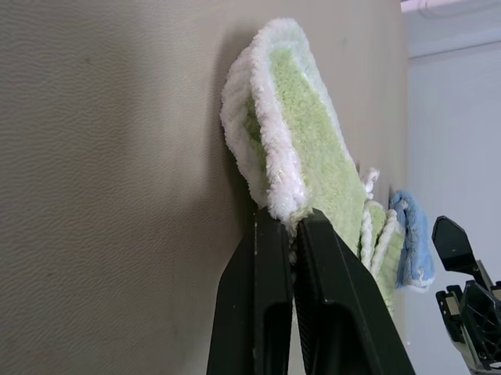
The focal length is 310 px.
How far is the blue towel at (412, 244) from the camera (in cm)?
44.2
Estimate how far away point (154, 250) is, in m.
0.081
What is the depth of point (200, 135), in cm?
9.7
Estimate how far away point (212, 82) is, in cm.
10.0
